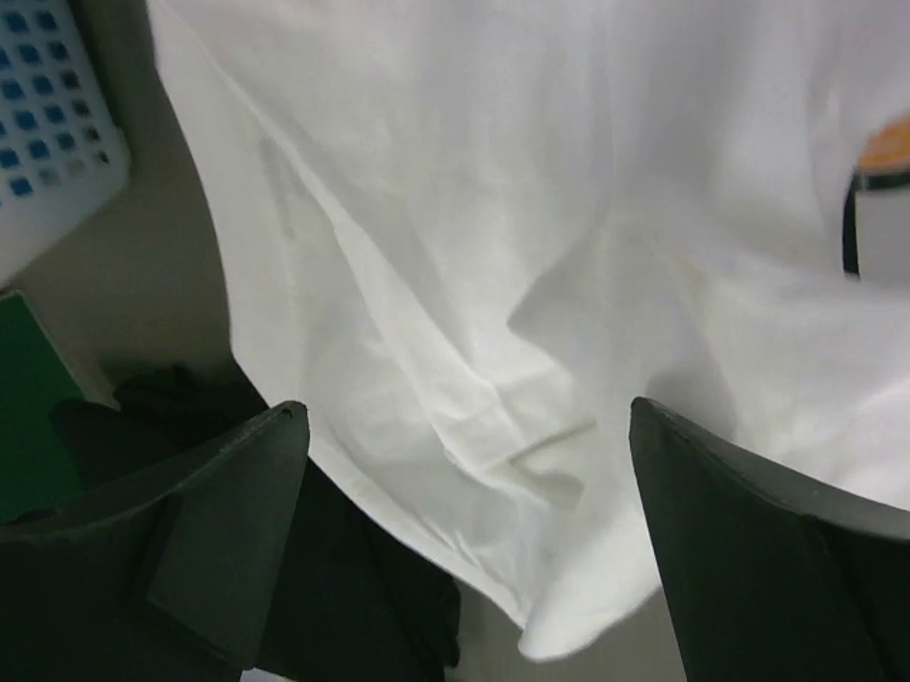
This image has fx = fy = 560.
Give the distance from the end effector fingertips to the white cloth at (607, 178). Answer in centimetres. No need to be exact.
8 cm

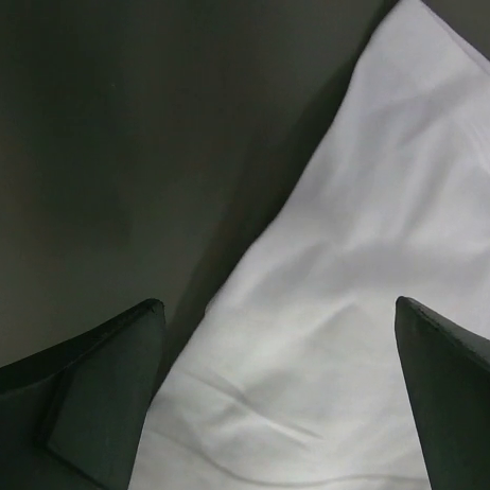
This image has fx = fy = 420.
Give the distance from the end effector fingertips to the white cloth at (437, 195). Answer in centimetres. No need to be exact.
9 cm

